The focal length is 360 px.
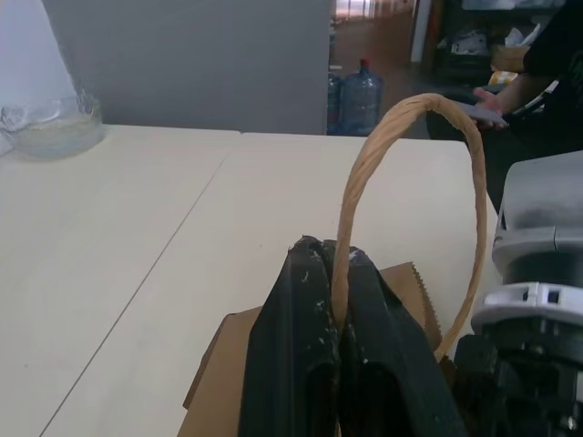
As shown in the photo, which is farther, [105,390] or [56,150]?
[56,150]

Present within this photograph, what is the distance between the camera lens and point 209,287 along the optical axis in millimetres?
357

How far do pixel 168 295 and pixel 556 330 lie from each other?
1.016 ft

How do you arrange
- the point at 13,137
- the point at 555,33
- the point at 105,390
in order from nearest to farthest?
the point at 105,390
the point at 13,137
the point at 555,33

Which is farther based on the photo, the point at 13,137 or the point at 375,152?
the point at 13,137

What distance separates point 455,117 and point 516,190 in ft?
0.39

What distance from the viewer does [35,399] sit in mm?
269

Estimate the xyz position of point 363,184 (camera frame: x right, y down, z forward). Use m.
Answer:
(0.014, -0.007, 0.069)

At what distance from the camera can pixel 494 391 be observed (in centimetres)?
13.4

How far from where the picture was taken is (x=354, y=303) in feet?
0.21

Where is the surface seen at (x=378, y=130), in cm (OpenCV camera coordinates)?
(1.6, -1.6, 6.5)

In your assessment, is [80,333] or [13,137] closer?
[80,333]

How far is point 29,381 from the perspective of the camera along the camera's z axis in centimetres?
28.0

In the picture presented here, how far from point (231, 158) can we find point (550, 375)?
0.50 meters

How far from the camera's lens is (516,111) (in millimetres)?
945

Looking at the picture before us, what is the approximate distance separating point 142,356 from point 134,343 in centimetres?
1.7

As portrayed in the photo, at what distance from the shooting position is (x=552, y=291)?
0.460ft

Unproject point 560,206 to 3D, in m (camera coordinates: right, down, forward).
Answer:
(0.121, -0.006, 0.159)

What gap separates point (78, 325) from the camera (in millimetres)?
323

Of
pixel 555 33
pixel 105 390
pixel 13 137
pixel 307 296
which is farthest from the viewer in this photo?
pixel 555 33

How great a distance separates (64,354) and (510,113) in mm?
1090

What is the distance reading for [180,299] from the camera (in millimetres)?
345

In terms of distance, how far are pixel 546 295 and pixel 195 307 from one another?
0.28m
